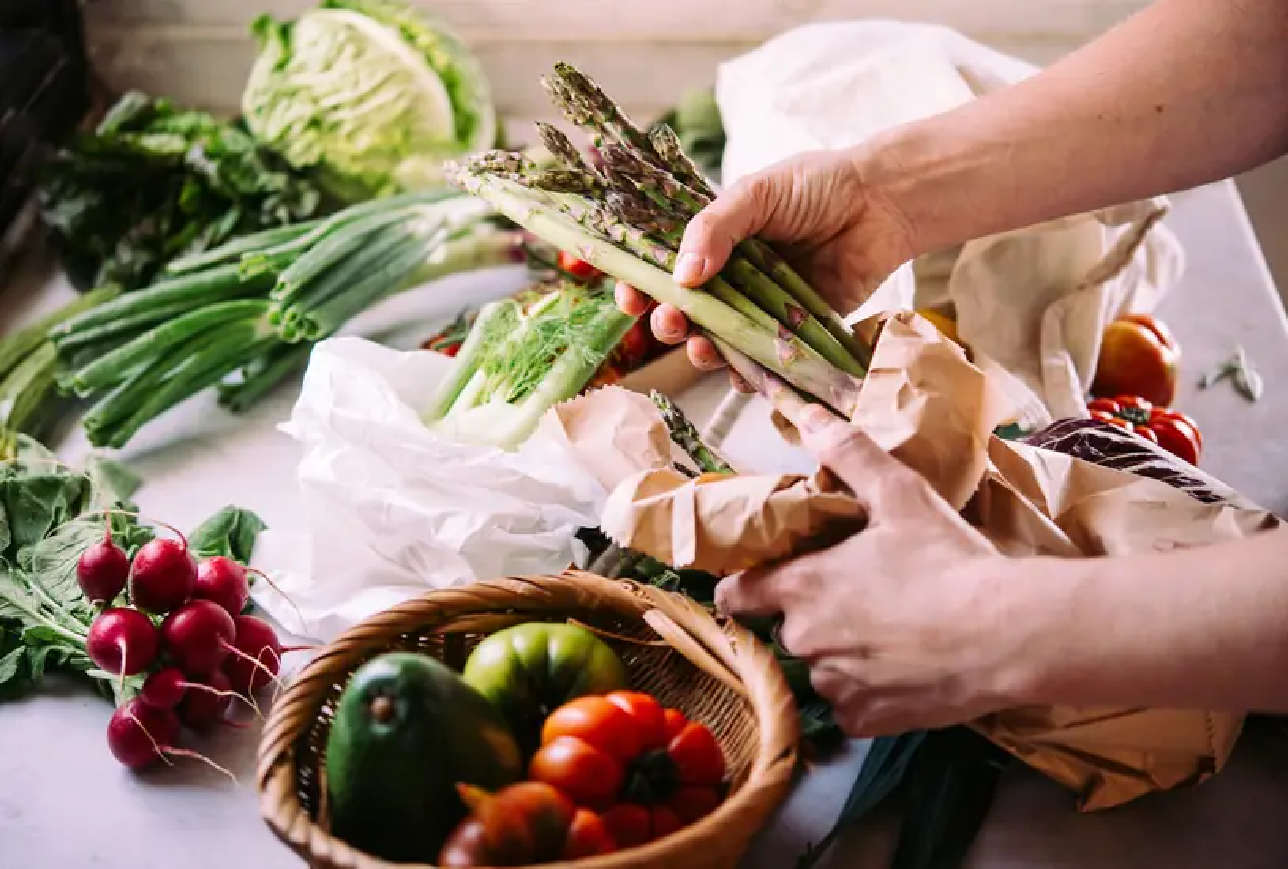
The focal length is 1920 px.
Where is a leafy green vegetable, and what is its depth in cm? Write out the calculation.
Location: (160, 190)
Opposite edges: (43, 212), (312, 184)
Size in the image = sqrt((312 - 43)^2 + (212 - 184)^2) = 270 px
Physical size: about 18.2 cm
Distance = focal length * physical size / size in the image = 1920 * 18.2 / 270 = 129.4 cm
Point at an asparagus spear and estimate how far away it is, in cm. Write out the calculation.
Location: (658, 285)
Opposite edges: (449, 168), (854, 398)
Size in the image = sqrt((854 - 449)^2 + (398 - 168)^2) = 466 px
Physical size: about 23.4 cm
Distance = focal length * physical size / size in the image = 1920 * 23.4 / 466 = 96.4 cm
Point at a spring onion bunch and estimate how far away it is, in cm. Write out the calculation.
Location: (263, 307)
Opposite edges: (64, 389), (490, 212)
Size in the image = sqrt((490 - 64)^2 + (389 - 212)^2) = 461 px
Physical size: about 28.0 cm
Distance = focal length * physical size / size in the image = 1920 * 28.0 / 461 = 116.6 cm
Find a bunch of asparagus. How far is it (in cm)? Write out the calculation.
Location: (648, 231)
Opposite edges: (487, 152), (857, 383)
Size in the image = sqrt((857 - 487)^2 + (383 - 152)^2) = 436 px
Physical size: about 22.0 cm
Distance = focal length * physical size / size in the image = 1920 * 22.0 / 436 = 96.9 cm
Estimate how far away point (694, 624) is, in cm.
85.3
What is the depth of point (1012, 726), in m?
0.843
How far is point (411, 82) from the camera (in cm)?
130.5
